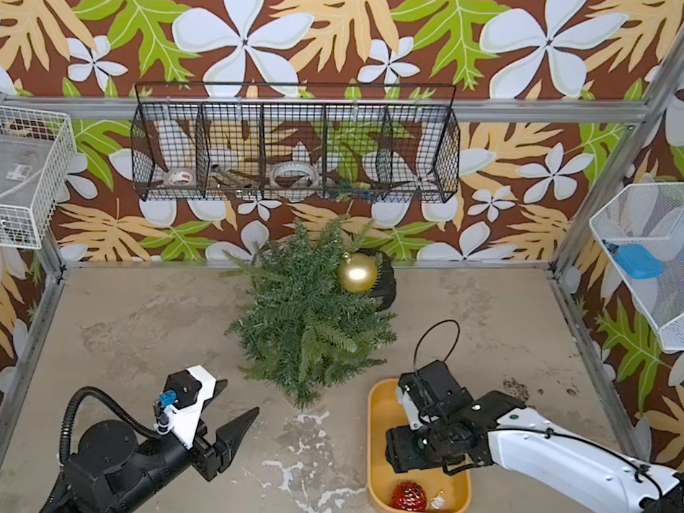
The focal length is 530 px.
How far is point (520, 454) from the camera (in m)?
0.577
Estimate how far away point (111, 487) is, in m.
0.529
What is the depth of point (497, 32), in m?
0.861
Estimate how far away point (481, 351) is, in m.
1.089
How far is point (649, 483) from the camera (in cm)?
47.3
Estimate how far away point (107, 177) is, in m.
1.089
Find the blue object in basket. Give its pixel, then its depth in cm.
(635, 258), 87.7 cm
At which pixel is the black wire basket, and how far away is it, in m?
(363, 143), 0.991 m
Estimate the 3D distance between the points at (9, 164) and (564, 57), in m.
0.954
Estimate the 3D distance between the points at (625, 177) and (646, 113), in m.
0.132
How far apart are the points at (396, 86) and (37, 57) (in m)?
0.618
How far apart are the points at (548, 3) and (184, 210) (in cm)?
75.2
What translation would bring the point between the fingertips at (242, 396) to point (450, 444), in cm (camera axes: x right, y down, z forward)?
26.1, 5.6, -2.9
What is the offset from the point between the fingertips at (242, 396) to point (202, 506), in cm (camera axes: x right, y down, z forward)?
-8.1, 21.5, 20.1
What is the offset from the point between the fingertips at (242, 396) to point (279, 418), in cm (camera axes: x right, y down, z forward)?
4.6, 8.7, 30.4
